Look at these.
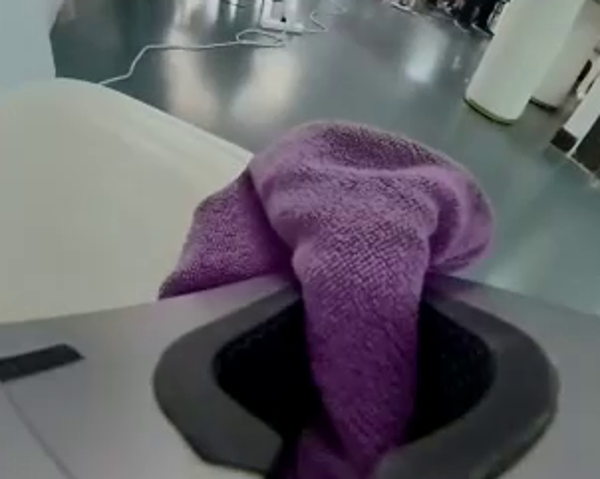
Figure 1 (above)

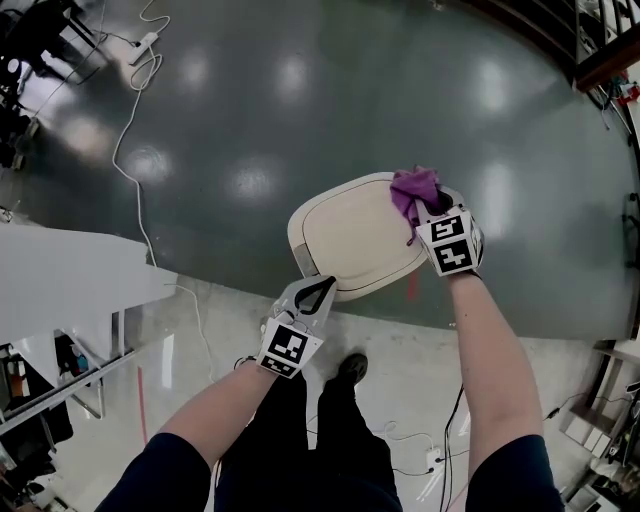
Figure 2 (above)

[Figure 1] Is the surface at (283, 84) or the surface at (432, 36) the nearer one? the surface at (283, 84)
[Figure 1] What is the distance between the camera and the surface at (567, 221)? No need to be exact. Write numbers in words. seven hundred fifty millimetres
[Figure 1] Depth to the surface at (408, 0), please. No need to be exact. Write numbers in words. two thousand five hundred twenty-three millimetres
